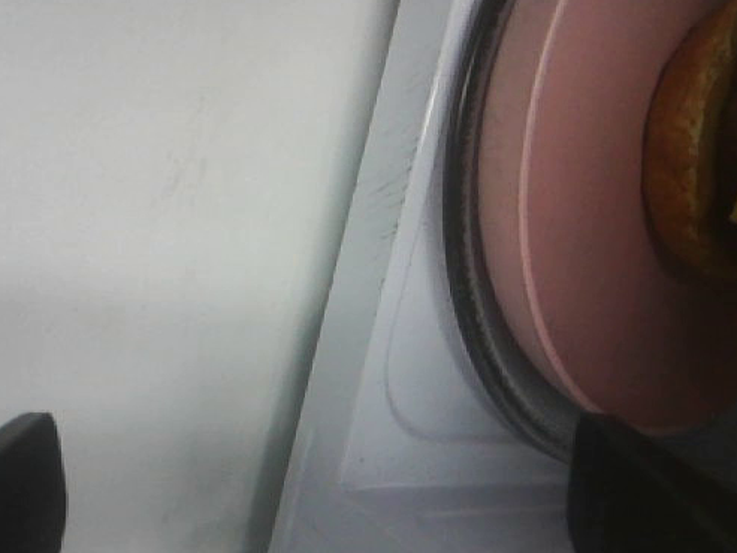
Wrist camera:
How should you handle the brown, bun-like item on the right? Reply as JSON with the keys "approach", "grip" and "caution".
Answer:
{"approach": "move so the whole item is in view, then come in from above", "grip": "light and even on its sides", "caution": "avoid squeezing it or bumping the pink wall around it"}
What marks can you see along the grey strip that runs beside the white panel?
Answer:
There are short dark scuffs and scratches on its upper part.
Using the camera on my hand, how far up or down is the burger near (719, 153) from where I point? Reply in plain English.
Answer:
To line the gripper up with the burger near (719, 153) in its own frame, it must move 1.7 centimeters up.
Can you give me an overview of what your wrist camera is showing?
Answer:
A plain white surface fills the left side, with a grey edge running diagonally next to a pale panel. On the right, a pink rounded container sits inside a dark ring and holds a browned, bread-like item that is cut off by the frame. Dark gripper fingers show at the two lower corners.
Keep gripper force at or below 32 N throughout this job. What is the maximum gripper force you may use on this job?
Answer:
32 N
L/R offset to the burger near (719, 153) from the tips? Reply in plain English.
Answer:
The left-right offset of the burger near (719, 153) with respect to the end effector is 14.5 centimeters right.
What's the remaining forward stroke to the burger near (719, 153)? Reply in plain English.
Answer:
To be level with the burger near (719, 153), the gripper must still advance 15.8 centimeters.
